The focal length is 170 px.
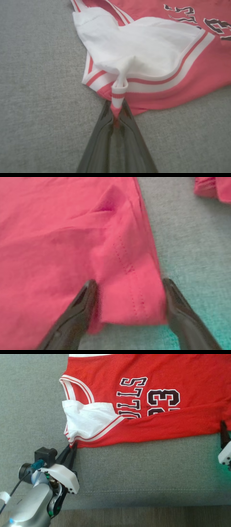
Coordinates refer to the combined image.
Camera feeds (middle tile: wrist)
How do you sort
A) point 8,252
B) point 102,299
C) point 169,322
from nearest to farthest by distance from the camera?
1. point 169,322
2. point 102,299
3. point 8,252

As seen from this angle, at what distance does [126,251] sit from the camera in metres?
0.106

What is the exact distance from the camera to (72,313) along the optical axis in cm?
7.9

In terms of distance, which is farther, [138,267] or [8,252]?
[8,252]

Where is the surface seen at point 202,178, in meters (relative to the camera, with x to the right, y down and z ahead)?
(0.057, -0.055, 0.108)

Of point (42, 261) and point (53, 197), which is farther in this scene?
point (53, 197)

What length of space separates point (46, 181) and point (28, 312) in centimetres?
12.3

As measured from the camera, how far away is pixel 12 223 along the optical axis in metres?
0.146

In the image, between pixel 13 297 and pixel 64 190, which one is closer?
pixel 13 297

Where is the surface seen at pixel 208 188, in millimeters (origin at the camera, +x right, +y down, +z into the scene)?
(61, -49, 107)

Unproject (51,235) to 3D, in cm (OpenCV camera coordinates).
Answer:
(-4.6, -2.0, 12.5)

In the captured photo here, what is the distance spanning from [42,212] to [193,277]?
128 millimetres

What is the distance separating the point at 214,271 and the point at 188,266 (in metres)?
0.016

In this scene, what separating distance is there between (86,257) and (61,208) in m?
0.054

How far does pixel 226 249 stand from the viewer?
0.103 meters

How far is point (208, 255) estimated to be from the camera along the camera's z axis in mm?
103

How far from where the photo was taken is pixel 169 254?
107 mm

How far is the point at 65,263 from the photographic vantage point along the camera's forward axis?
11.7 centimetres

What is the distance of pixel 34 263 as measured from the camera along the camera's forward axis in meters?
0.122

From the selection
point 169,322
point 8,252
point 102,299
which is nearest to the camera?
point 169,322

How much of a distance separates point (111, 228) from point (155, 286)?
0.168ft

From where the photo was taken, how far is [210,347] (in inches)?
2.32

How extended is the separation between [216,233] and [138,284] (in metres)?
0.064
